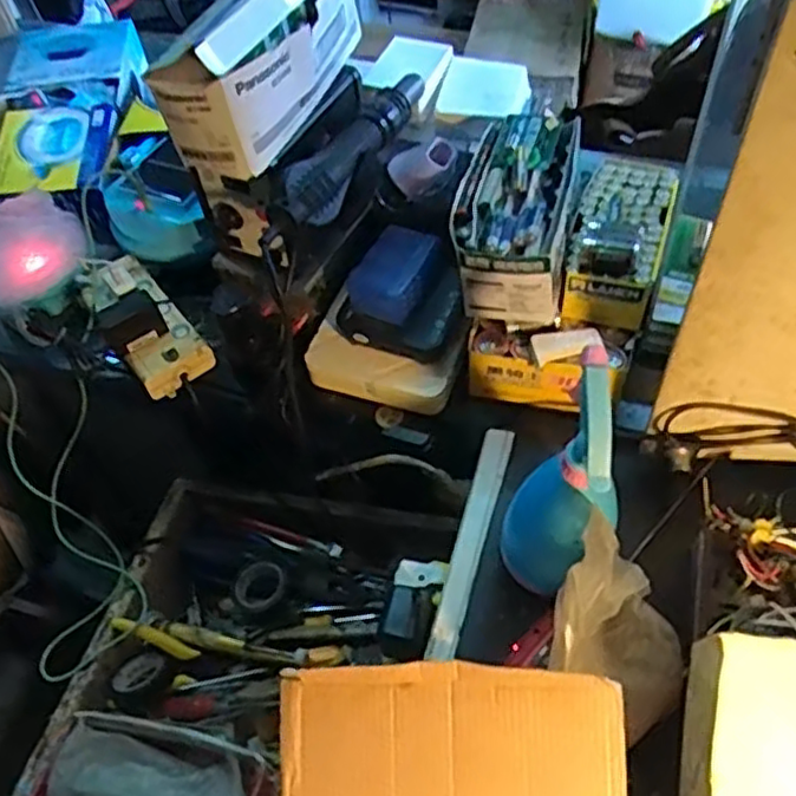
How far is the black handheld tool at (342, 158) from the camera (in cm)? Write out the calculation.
Opposite edges: (406, 75), (290, 230)
True size parallel to the image plane ~ 16.5 cm
Size in the image = sqrt((406 - 290)**2 + (230 - 75)**2) = 194 px
Focal length ~ 770 px
Distance from the camera = focal length * true size / size in the image = 770 * 16.5 / 194 = 65.5 cm
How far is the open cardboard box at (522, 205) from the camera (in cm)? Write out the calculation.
Opposite edges: (524, 113), (496, 322)
True size parallel to the image plane ~ 18.9 cm
Size in the image = sqrt((524 - 496)**2 + (322 - 113)**2) = 211 px
Distance from the camera = focal length * true size / size in the image = 770 * 18.9 / 211 = 69.0 cm
